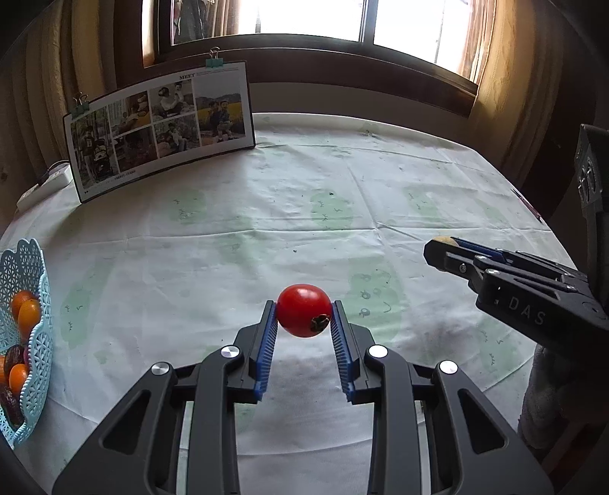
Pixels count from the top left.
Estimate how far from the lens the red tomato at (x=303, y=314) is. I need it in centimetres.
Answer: around 10.8 centimeters
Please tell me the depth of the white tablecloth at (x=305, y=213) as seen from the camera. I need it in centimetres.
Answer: around 22.9 centimeters
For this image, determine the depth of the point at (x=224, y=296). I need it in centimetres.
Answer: around 16.1 centimeters
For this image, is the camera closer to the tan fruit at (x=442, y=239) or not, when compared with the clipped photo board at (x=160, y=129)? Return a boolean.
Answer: true
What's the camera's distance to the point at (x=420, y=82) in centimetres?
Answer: around 56.9 centimeters
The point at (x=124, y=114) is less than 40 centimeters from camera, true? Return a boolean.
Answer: true
